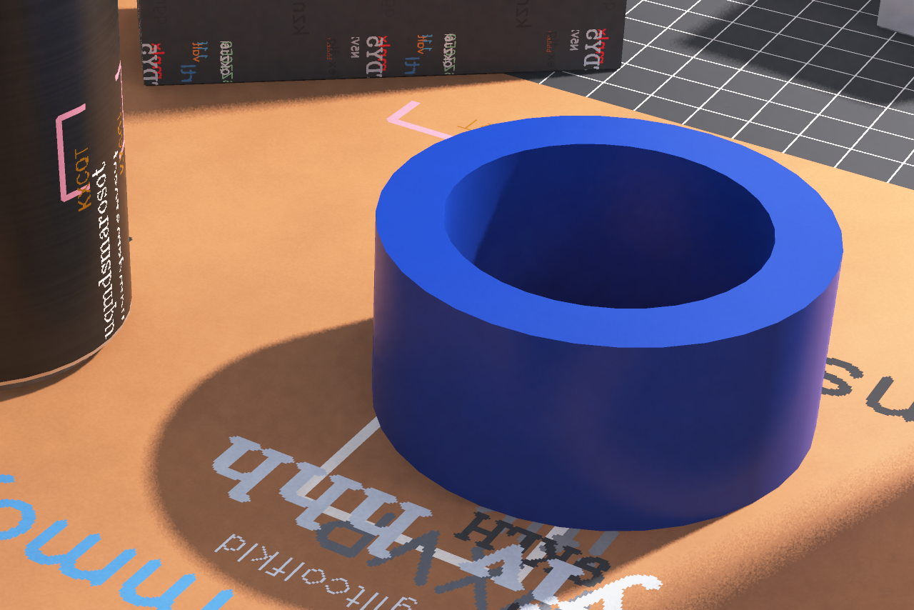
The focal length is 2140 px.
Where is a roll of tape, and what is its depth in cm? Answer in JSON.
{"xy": [595, 376], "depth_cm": 44.8}
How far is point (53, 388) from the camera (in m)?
0.508
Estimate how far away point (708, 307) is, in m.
0.458
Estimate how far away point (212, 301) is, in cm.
54.3
